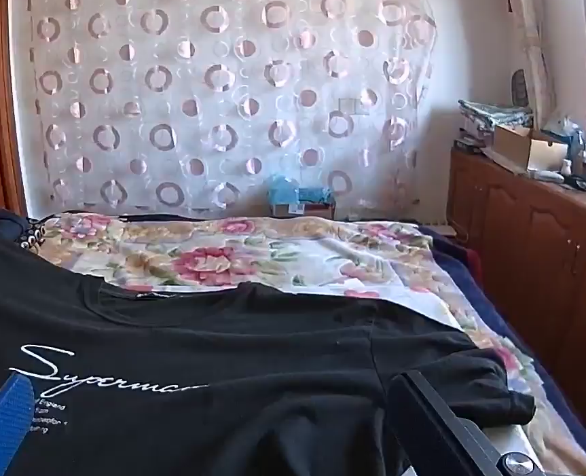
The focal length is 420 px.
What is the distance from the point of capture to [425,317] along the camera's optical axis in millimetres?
454

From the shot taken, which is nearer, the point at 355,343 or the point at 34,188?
the point at 355,343

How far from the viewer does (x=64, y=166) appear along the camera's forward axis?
7.119 ft

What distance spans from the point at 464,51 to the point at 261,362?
231.0cm

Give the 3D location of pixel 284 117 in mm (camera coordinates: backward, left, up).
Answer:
(-2172, 33, 628)

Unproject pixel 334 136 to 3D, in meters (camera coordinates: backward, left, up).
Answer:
(-2.216, -0.231, 0.534)

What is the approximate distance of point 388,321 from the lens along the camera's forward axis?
45.7cm

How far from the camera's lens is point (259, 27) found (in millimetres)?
2006

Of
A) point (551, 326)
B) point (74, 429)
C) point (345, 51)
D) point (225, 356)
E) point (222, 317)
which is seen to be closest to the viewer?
point (74, 429)

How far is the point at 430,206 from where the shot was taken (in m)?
2.358

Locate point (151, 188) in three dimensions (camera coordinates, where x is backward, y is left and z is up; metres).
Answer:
(-2.247, 0.773, 0.280)

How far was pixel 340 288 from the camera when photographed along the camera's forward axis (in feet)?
3.763

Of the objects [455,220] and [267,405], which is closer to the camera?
[267,405]

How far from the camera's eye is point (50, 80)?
199.7 cm

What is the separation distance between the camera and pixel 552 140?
1611mm

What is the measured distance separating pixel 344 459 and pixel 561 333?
1.418 meters

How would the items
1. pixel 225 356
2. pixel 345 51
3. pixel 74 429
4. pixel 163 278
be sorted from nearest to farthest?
pixel 74 429
pixel 225 356
pixel 163 278
pixel 345 51

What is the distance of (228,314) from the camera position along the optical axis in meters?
0.472

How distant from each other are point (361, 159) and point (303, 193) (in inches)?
14.86

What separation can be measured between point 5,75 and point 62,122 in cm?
85.0

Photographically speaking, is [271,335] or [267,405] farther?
[271,335]

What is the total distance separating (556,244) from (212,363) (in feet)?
4.811

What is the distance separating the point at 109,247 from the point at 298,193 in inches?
43.12
